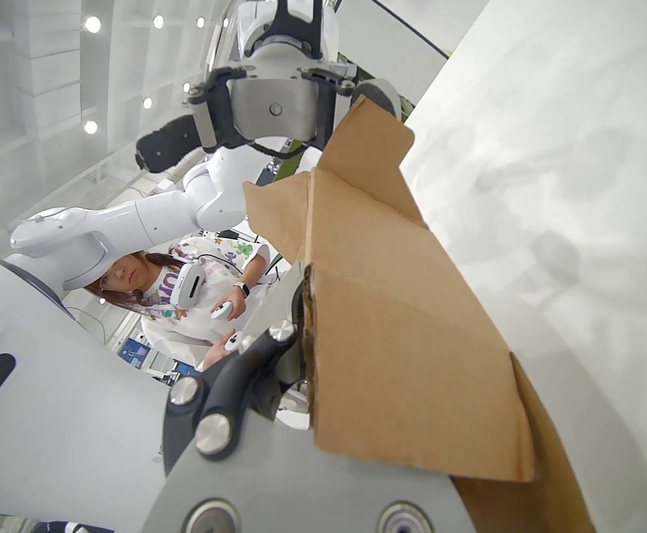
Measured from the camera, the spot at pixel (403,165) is 1.4 ft away.
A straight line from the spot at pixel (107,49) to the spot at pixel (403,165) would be 16.9 ft long.
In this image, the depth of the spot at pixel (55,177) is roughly 11.8 ft.
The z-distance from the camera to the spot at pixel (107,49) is 10.5 ft.
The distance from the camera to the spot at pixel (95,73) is 11.0 ft.
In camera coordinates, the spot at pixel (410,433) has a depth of 0.2 ft.
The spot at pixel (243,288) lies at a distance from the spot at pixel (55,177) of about 16.3 ft.
